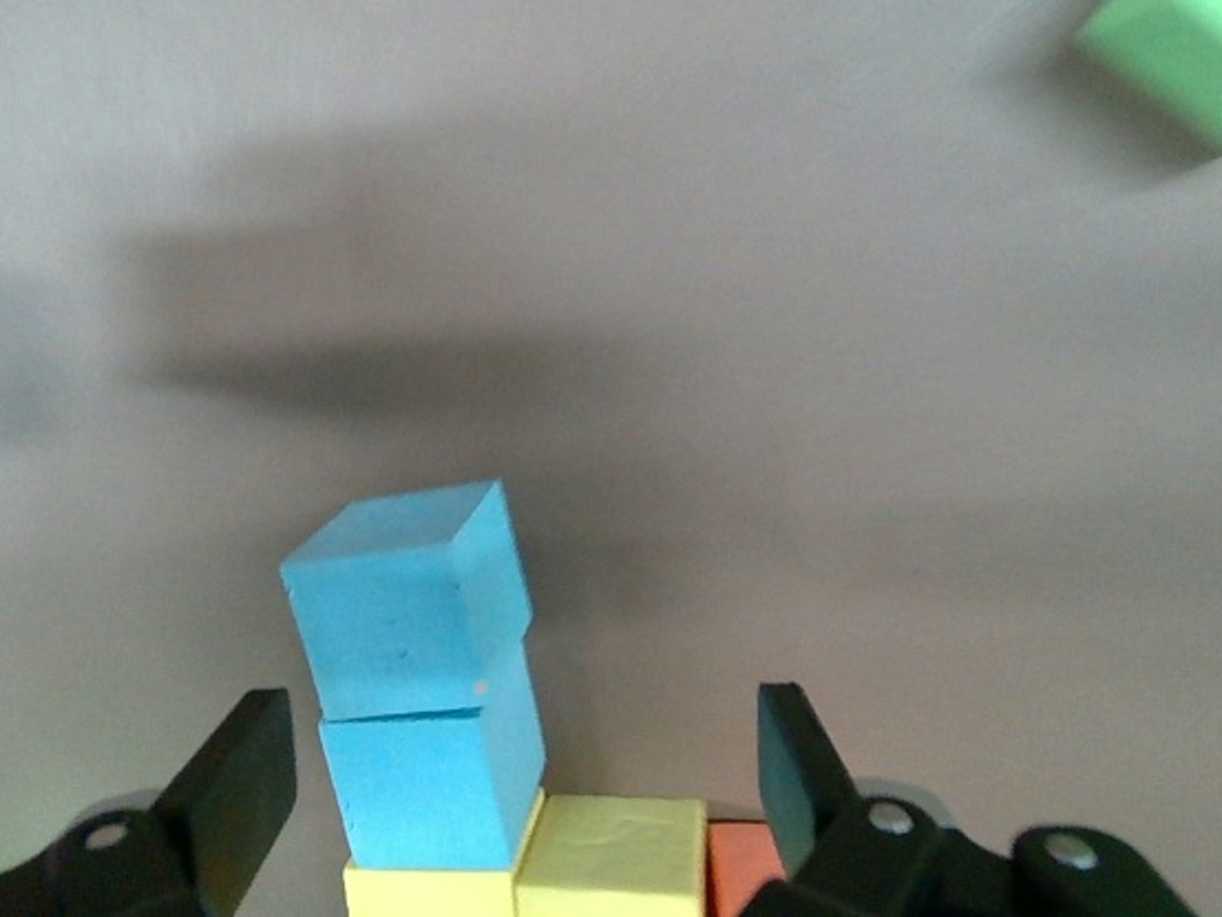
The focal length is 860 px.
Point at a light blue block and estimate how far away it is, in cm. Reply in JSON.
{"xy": [409, 602], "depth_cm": 27.6}
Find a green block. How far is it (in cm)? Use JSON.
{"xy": [1189, 27], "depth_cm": 21.0}
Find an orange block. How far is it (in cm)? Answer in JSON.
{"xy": [743, 860], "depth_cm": 32.3}
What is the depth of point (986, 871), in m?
0.103
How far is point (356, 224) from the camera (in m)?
0.310
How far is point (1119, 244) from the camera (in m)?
0.269
